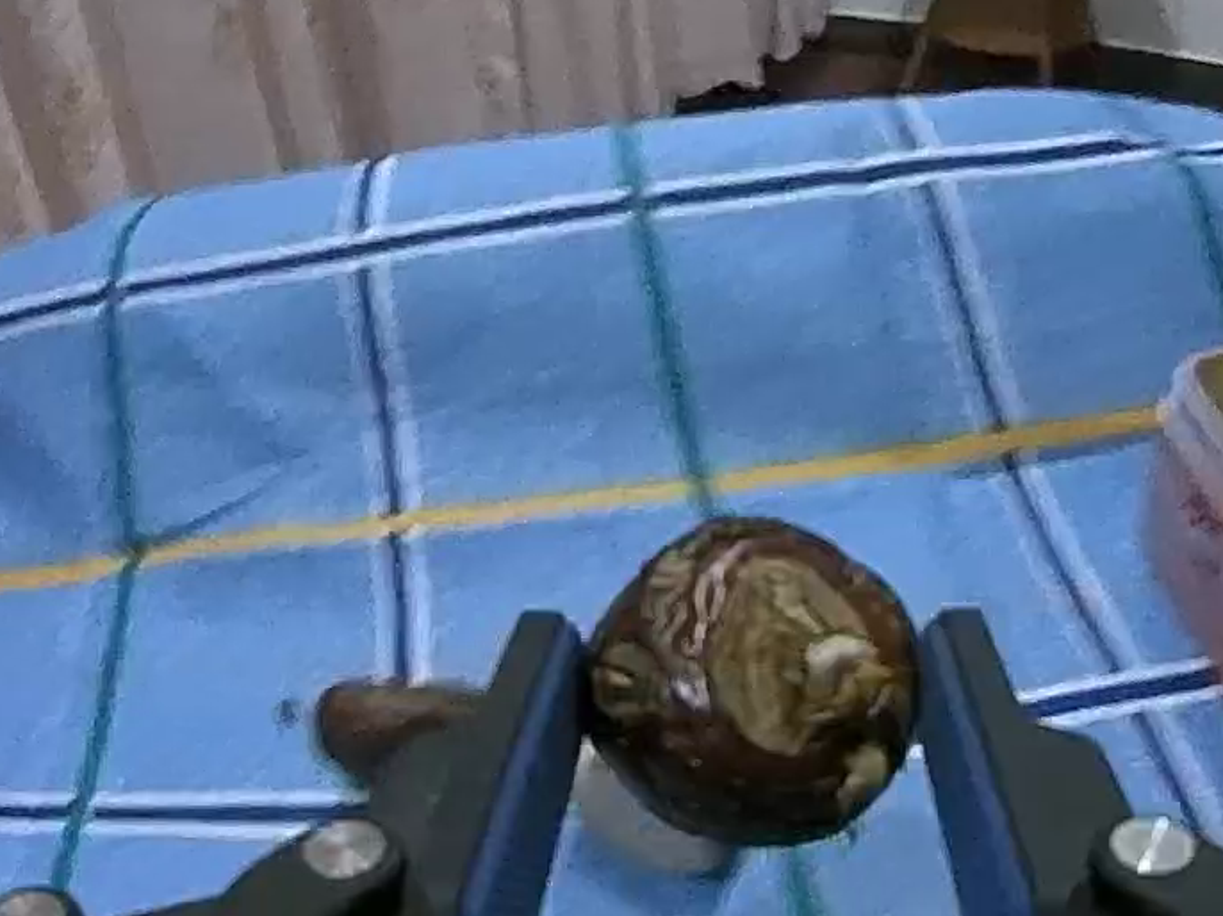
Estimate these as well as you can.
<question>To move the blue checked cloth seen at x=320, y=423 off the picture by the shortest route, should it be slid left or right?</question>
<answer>Left.</answer>
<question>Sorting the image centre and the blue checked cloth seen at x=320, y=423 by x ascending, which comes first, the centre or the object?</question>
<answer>The object.</answer>
